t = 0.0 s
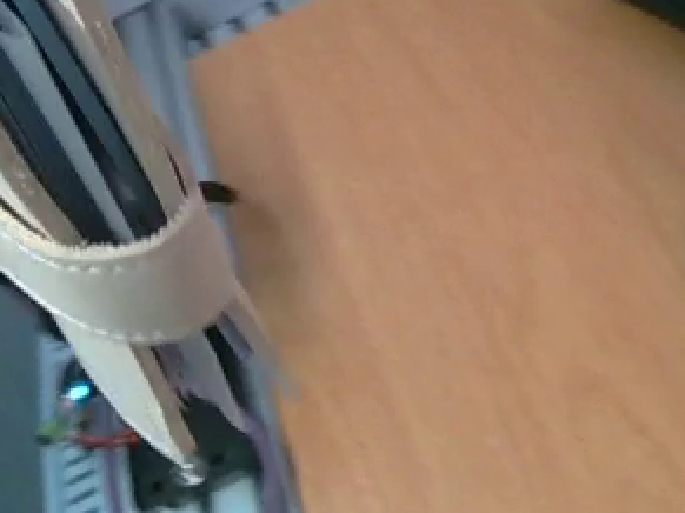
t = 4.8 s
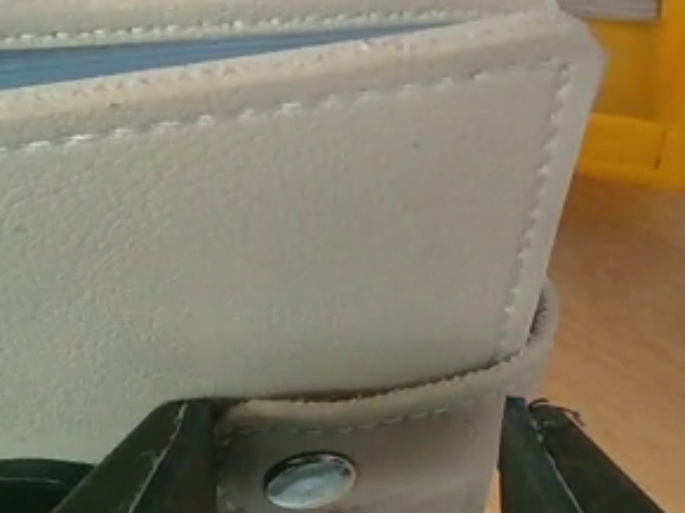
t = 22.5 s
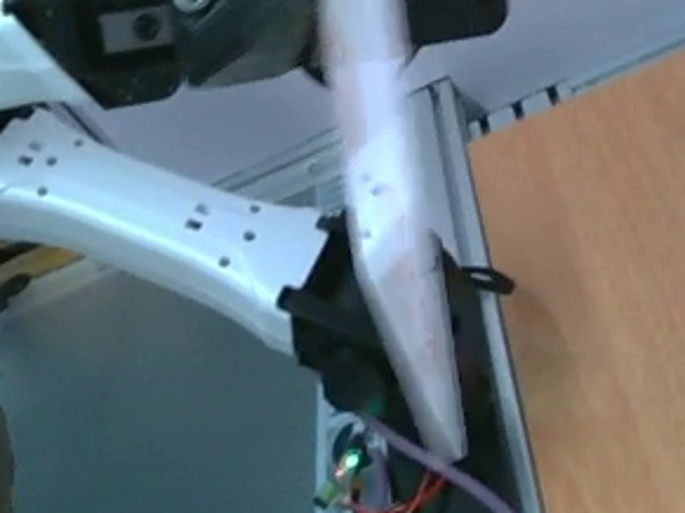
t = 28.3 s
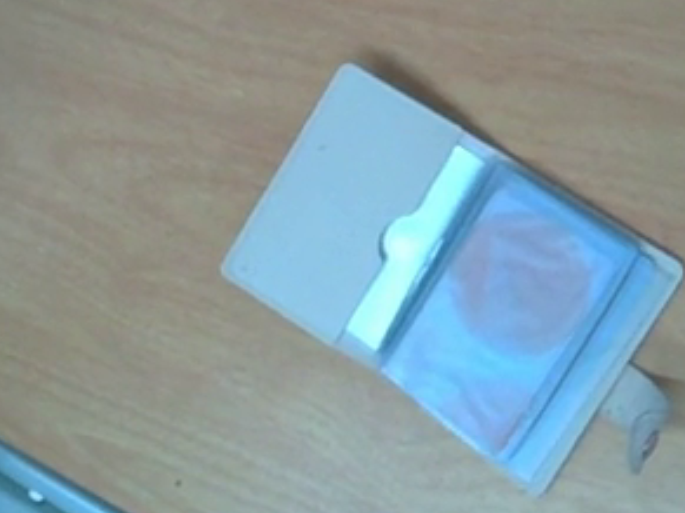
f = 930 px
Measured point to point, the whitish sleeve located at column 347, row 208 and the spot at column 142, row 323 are 0.128 meters apart.
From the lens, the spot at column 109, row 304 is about 0.457 meters away.
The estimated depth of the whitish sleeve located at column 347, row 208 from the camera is 0.381 meters.
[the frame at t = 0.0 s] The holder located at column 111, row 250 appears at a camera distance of 0.115 meters.
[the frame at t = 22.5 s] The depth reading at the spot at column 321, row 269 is 0.461 meters.
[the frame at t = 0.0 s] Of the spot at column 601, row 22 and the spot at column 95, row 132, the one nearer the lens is the spot at column 95, row 132.
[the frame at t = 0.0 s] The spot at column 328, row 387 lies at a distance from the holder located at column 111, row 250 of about 0.385 meters.
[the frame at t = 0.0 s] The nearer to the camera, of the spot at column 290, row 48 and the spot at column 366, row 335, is the spot at column 366, row 335.
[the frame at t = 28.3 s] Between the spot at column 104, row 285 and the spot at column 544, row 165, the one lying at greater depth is the spot at column 104, row 285.
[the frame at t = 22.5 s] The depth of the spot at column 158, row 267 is 0.488 meters.
